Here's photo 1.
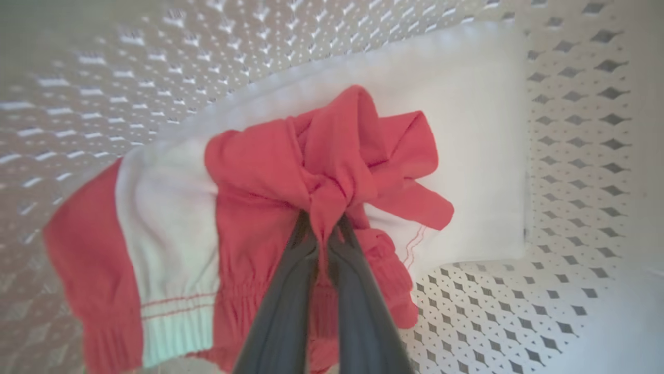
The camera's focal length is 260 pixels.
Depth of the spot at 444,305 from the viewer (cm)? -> 19.4 cm.
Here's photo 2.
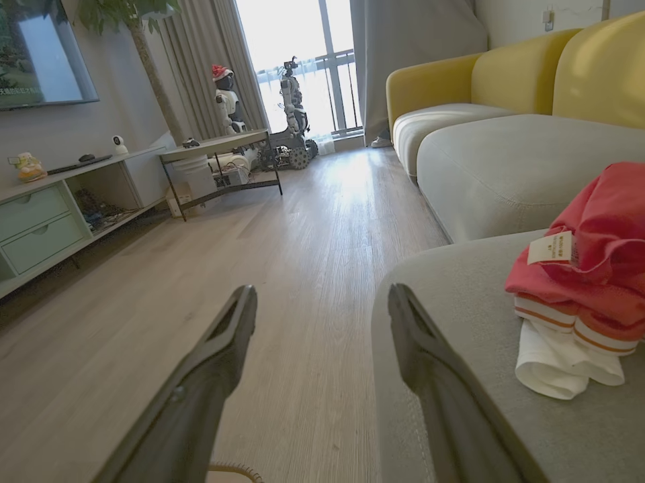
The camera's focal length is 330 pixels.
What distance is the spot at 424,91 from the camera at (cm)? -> 256.2 cm.
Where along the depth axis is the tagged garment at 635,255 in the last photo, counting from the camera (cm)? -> 20.0 cm.
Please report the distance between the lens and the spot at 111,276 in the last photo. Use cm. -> 162.2 cm.
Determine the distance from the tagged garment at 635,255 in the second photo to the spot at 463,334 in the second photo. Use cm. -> 16.3 cm.
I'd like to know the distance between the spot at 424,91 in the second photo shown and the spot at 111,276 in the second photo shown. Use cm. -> 244.9 cm.
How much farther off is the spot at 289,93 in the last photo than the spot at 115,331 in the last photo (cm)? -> 198.8 cm.
